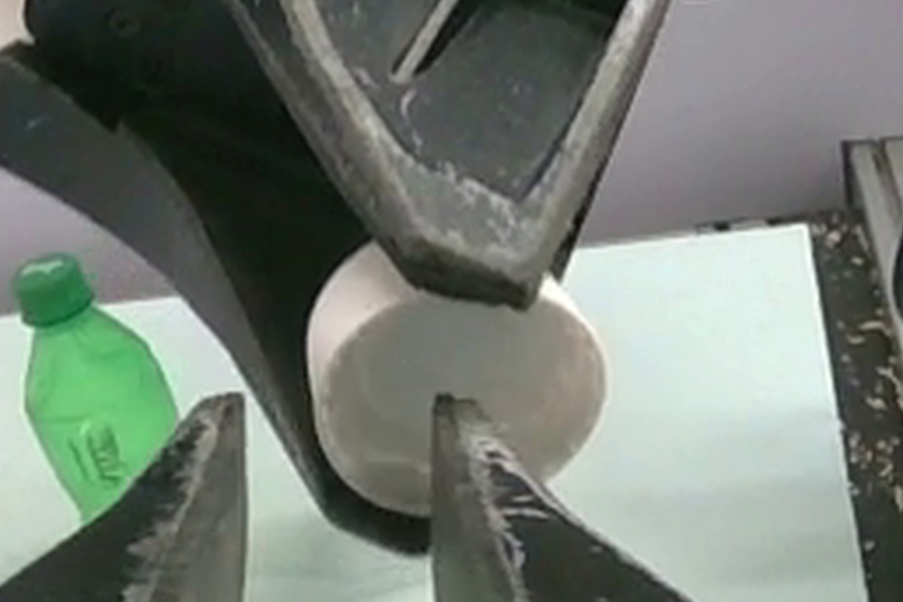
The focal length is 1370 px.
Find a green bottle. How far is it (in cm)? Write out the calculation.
Pixel: (99, 400)
Endpoints: (26, 407), (148, 346)
Apparent size = √((148 − 26)² + (407 − 346)²) = 136 px
Real size ≈ 5.8 cm
Distance = focal length × real size ÷ apparent size = 1370 × 5.8 ÷ 136 = 58.4 cm
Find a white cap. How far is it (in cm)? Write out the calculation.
Pixel: (393, 348)
Endpoints: (308, 364), (597, 420)
Apparent size = √((597 − 308)² + (420 − 364)²) = 294 px
Real size ≈ 3.4 cm
Distance = focal length × real size ÷ apparent size = 1370 × 3.4 ÷ 294 = 15.8 cm
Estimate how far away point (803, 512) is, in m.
0.56
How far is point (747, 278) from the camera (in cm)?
72.4
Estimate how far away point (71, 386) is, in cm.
57.8
